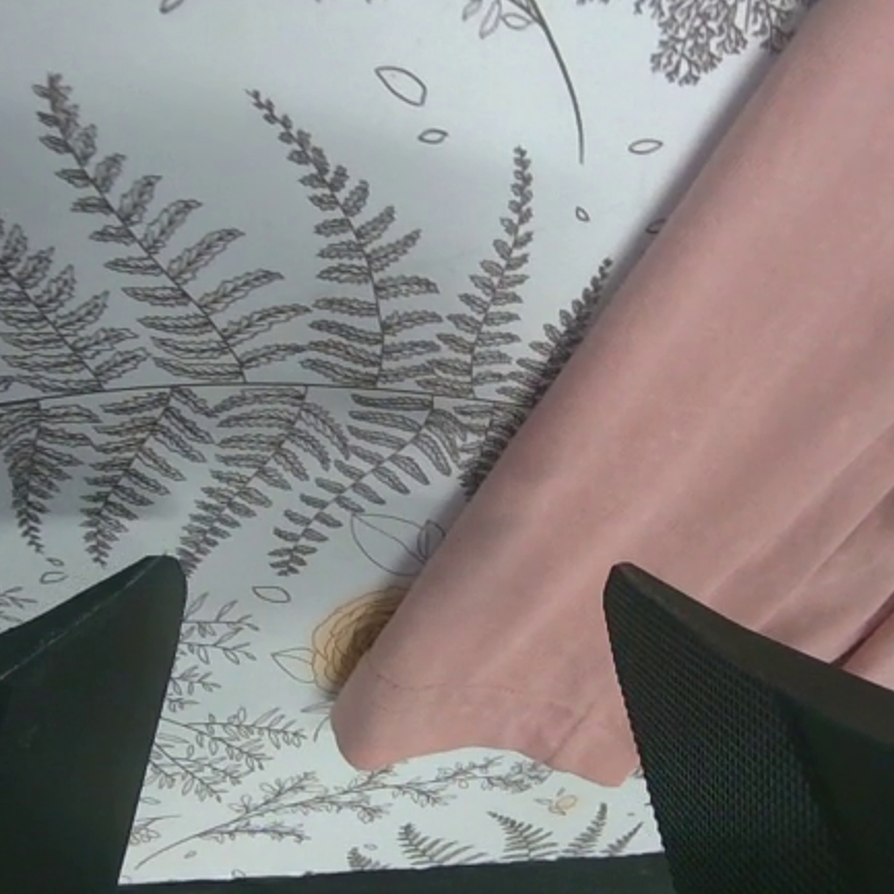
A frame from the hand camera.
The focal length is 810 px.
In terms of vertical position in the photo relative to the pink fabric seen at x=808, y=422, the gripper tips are further down.
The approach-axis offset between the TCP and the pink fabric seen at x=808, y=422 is 0.04 m.
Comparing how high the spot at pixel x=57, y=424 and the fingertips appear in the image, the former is higher.
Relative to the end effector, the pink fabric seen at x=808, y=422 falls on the right.
